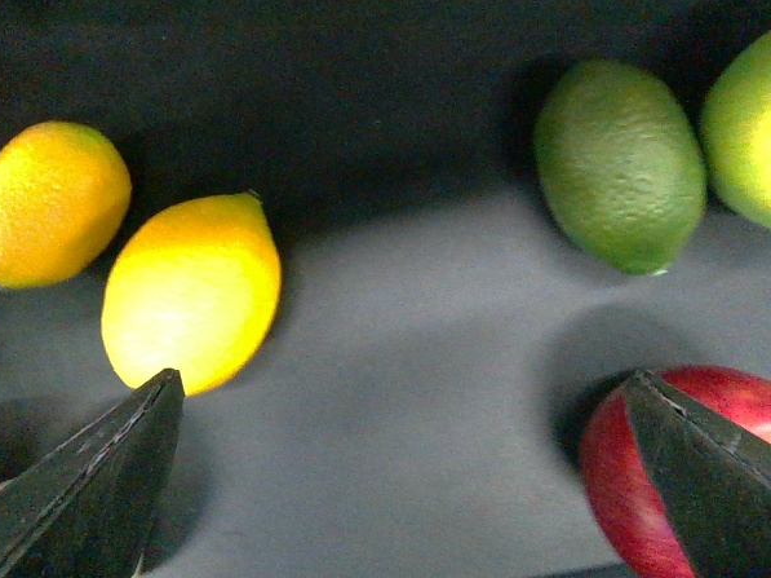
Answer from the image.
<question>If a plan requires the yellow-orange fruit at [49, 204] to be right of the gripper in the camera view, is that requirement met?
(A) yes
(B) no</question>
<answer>(B) no</answer>
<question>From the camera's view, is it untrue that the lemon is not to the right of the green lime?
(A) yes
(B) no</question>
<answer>(B) no</answer>
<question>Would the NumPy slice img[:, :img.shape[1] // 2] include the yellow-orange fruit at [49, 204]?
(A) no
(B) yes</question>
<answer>(B) yes</answer>
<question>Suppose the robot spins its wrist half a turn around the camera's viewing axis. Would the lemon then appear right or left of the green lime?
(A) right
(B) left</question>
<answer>(A) right</answer>
